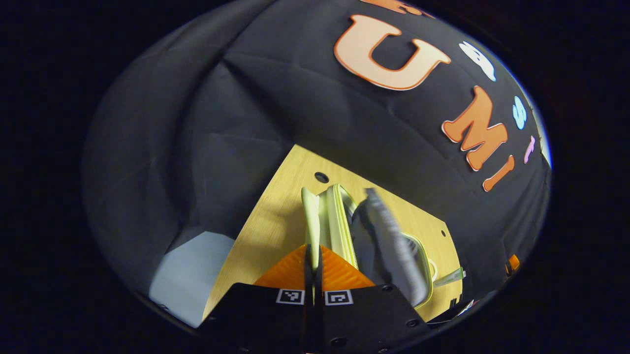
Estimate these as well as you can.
(1) Can you tell how far the spot at (x=353, y=293) is from the camera in millimeters?
Solution: The spot at (x=353, y=293) appears at a camera distance of 63mm.
(2) Depth estimate for the spot at (x=289, y=266), please. [millimeters]
Solution: The range from the camera to the spot at (x=289, y=266) is 98mm.
(3) Give the 3D distance separating the spot at (x=345, y=294) and the spot at (x=300, y=277). [millimeters]
Solution: From the spot at (x=345, y=294) to the spot at (x=300, y=277) it is 34mm.
(4) Can you tell how far the spot at (x=353, y=284) is from the camera in millimeters?
Solution: The distance between the lens and the spot at (x=353, y=284) is 78mm.
(5) From where the camera sits, does the spot at (x=345, y=294) lie nearer than the spot at (x=300, y=277)?
Solution: yes
(6) Please verify whether the lens is less than 31mm from the spot at (x=336, y=287).
Solution: no
(7) How far away from the viewer does the spot at (x=374, y=288) sit in millimeters?
Solution: From the viewpoint of this photo, the spot at (x=374, y=288) is 65mm away.
